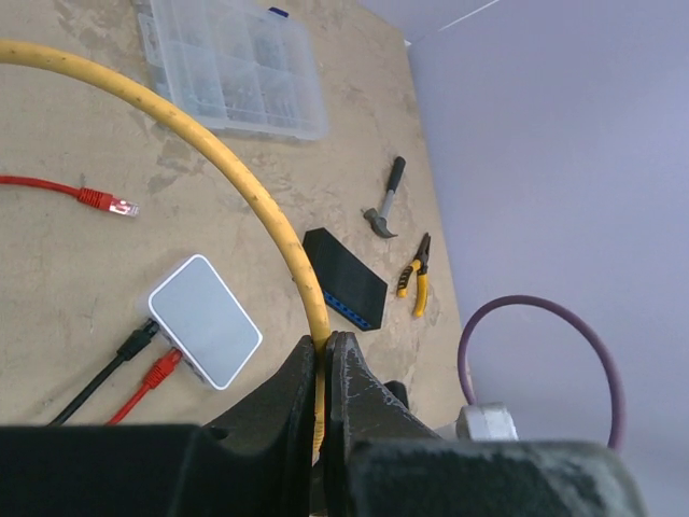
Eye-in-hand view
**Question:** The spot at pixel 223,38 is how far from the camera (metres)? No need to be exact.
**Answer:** 0.44 m, roughly.

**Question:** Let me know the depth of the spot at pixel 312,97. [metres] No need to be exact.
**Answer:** 0.53 m from the camera.

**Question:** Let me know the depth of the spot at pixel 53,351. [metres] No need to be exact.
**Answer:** Depth: 0.32 m.

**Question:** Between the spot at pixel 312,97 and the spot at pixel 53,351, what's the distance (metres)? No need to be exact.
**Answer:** About 0.37 m.

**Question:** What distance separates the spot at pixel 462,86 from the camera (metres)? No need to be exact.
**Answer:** About 0.85 m.

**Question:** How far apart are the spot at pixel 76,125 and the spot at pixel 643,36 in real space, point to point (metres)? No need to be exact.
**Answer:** Approximately 0.76 m.

